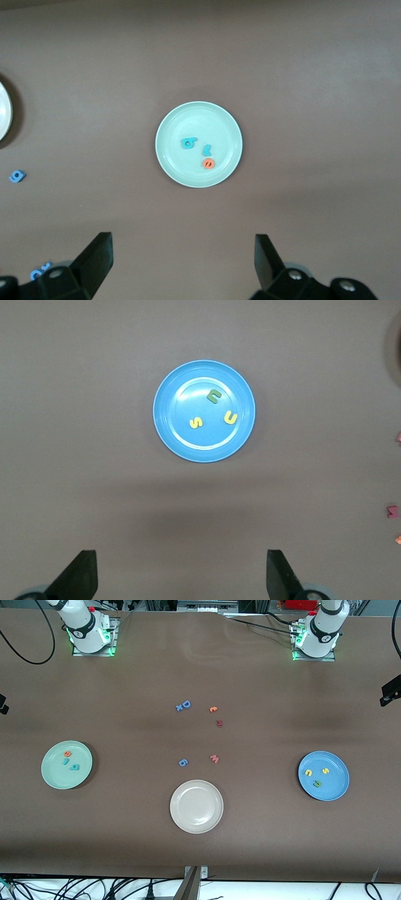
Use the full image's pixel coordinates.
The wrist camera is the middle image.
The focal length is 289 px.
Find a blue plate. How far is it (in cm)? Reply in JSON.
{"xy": [204, 411], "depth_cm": 57.4}
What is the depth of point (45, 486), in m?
0.593
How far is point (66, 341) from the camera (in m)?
0.560
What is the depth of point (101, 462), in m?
0.589
